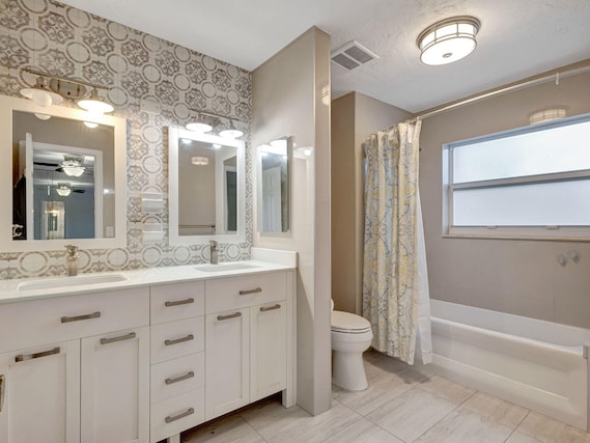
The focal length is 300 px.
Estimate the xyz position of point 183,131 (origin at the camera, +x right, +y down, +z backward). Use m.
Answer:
(-0.83, -0.67, -2.15)

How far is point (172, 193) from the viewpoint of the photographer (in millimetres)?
2090

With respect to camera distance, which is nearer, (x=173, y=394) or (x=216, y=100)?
(x=173, y=394)

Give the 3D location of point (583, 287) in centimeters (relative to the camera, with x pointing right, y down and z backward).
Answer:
(221, 51, -239)

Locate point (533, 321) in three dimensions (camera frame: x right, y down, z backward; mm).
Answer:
(2025, 848, -2627)

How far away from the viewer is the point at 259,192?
2.43 m

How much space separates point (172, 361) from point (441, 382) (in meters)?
2.02

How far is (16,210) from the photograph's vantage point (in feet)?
5.14

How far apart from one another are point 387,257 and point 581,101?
6.24ft

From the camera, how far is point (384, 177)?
8.63 ft

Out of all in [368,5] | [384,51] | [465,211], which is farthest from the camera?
[465,211]

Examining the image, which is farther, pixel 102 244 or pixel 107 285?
pixel 102 244

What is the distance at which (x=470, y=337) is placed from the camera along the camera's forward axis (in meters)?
2.30

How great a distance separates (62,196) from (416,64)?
8.91 ft

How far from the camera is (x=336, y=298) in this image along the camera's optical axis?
3093 millimetres

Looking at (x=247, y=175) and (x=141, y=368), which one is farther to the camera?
(x=247, y=175)

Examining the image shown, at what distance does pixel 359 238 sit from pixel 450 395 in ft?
4.56

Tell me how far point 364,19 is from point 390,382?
8.50ft

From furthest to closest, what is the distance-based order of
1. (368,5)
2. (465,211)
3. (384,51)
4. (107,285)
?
(465,211) > (384,51) > (368,5) > (107,285)

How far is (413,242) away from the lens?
7.92ft

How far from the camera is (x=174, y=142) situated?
6.88ft

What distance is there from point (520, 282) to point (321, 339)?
195cm

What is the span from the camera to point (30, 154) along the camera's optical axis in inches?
63.5
